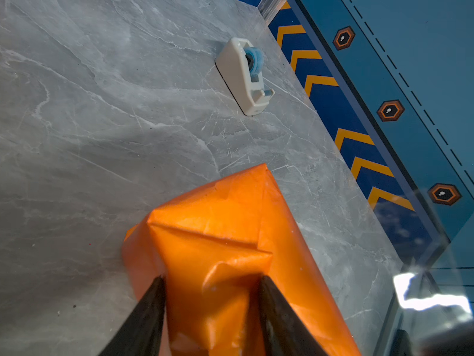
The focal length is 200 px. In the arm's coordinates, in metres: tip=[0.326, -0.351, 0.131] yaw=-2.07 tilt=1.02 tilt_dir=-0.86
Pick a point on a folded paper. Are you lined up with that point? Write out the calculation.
Folded paper: at (227, 246)
Spot straight below the gripper: (210, 290)
Offset right in the picture ≈ -0.001 m
Offset up in the picture ≈ 0.017 m
Picture right, in the arm's axes = (cos(yaw), sin(yaw)) = (cos(-2.07), sin(-2.07)) = (-0.479, -0.878)
Picture up, in the arm's axes = (-sin(yaw), cos(yaw)) = (0.878, -0.479)
Move = offset right × picture right + offset up × picture up = -0.001 × (-0.479, -0.878) + 0.017 × (0.878, -0.479) = (0.015, -0.007) m
Target = tip + move = (0.326, -0.351) + (0.015, -0.007) = (0.341, -0.358) m
Length of the move = √(0.015² + (-0.007)²) = 0.017 m
Lined up (within 0.02 m)? 0.017 < 0.02, so yes
